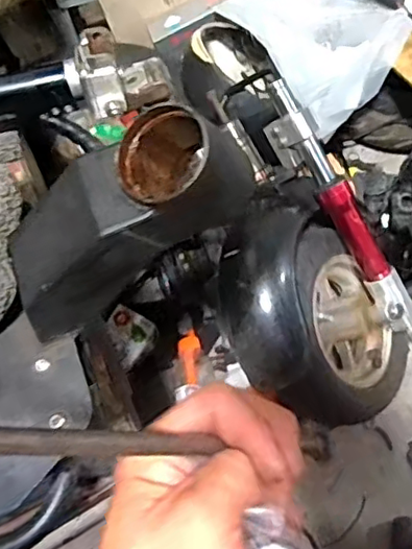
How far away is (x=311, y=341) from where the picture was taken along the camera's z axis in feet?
2.28

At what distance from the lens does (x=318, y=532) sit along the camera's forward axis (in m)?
0.82

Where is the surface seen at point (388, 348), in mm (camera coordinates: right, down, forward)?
(244, 94, 808)

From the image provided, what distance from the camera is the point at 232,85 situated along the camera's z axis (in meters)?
0.82

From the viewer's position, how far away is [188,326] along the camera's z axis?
0.93m

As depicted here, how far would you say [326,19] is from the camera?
2.978ft

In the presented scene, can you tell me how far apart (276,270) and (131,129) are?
1.400 feet

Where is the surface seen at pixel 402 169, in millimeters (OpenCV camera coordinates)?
(325, -174, 967)

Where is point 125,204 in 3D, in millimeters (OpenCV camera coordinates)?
(-37, -35, 300)

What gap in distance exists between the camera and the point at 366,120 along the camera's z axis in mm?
962

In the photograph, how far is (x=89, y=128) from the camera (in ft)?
2.13

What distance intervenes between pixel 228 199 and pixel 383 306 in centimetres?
45.9

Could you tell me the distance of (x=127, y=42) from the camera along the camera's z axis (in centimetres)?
101.2

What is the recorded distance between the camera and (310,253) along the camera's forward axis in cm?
74.1
